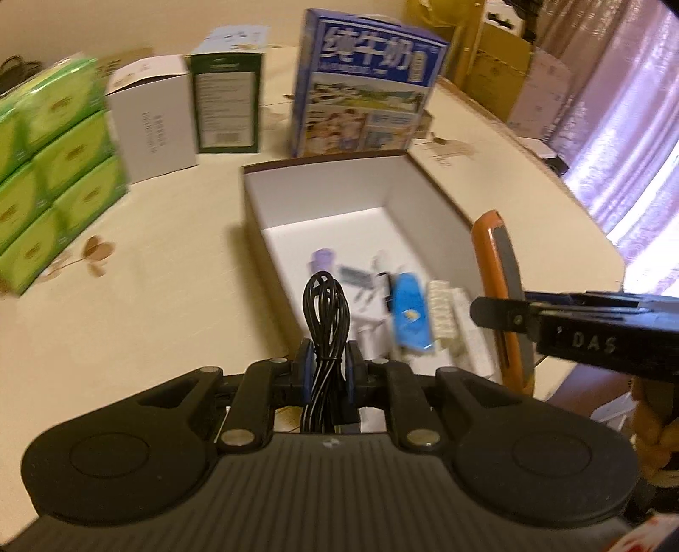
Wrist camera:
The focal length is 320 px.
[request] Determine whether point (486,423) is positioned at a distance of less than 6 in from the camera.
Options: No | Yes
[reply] Yes
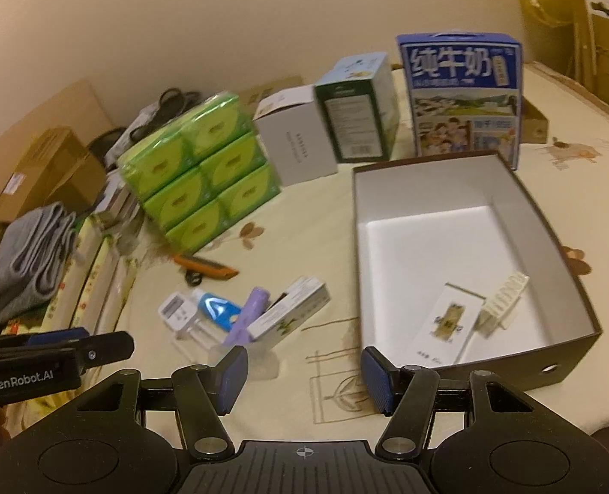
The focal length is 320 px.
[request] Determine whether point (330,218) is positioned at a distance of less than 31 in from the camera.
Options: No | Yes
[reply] Yes
